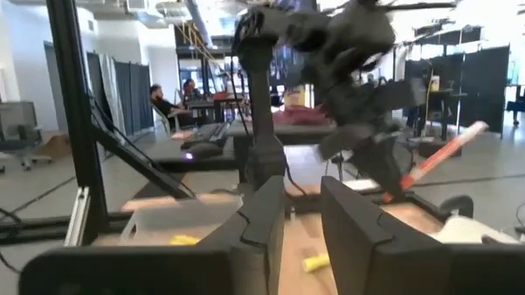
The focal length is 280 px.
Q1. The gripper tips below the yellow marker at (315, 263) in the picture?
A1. no

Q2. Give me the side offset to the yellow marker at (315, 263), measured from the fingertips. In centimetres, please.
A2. 5.2cm right

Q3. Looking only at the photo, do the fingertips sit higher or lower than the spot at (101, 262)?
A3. higher

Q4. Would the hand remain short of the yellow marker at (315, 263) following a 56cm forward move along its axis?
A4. no

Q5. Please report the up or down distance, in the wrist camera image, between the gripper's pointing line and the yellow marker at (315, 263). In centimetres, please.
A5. 29.5cm down

